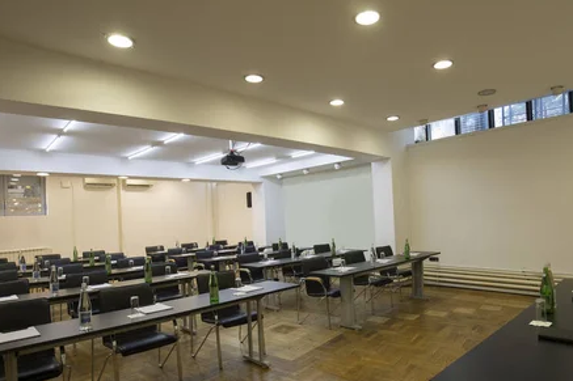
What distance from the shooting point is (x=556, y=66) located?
12.2ft

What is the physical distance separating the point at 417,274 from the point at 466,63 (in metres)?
3.68

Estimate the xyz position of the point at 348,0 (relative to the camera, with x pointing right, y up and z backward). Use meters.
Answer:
(0.45, 1.34, -2.58)

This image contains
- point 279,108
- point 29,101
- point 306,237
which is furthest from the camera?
point 306,237

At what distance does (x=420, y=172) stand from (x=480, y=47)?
4.02 metres

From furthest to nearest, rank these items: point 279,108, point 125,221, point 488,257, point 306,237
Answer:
point 125,221 → point 306,237 → point 488,257 → point 279,108

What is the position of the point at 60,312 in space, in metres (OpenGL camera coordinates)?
(-3.91, -2.16, -6.50)

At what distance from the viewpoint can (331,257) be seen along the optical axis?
6.17 m

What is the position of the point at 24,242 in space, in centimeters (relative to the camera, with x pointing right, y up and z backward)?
(-685, -143, -1001)

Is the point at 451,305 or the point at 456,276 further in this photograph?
the point at 456,276

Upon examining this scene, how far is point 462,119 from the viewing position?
6.67 m

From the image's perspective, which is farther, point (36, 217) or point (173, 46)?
point (36, 217)

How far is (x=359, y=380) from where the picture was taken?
123 inches

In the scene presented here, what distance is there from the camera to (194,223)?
1286cm

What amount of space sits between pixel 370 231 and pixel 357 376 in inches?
193

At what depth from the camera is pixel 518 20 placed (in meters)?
2.82

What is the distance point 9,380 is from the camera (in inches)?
95.1

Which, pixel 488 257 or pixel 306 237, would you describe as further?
pixel 306 237

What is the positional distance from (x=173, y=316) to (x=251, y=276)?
9.35 ft

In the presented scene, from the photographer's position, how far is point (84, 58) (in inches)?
139

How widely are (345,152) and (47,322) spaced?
4.66m

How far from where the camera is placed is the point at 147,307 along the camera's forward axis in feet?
10.6

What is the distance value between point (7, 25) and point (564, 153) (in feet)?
22.4
